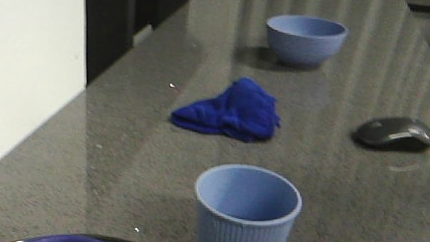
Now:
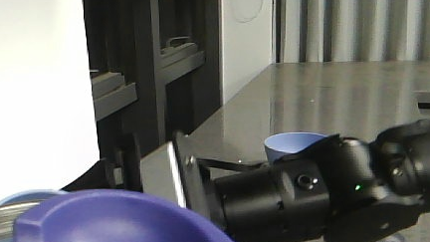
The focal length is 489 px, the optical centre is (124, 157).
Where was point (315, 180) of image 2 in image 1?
out of view
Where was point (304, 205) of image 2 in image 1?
out of view
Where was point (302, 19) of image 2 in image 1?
out of view
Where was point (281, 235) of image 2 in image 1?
out of view
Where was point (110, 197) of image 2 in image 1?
moved
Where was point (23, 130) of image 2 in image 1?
out of view
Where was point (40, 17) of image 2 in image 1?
out of view
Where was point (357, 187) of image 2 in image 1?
out of view
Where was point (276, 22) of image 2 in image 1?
out of view
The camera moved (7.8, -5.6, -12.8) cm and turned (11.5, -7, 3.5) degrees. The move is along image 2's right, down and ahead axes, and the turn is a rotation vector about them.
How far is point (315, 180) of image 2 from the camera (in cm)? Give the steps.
In image 1: out of view, so can't triangulate
Depth: about 33.0 cm
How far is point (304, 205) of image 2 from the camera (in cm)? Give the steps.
In image 1: out of view, so can't triangulate
Depth: about 32.4 cm
